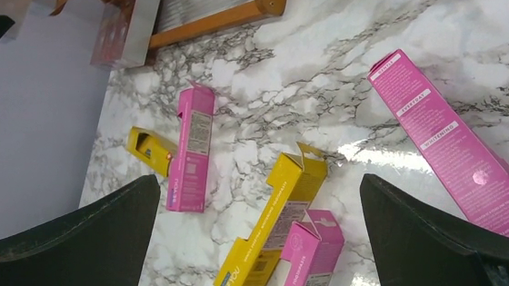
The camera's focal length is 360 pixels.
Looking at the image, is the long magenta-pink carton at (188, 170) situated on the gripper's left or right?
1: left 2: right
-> 1
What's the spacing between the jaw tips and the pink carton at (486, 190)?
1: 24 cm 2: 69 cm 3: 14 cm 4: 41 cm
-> 3
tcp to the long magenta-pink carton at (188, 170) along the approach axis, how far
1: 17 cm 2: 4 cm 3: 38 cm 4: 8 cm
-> 1
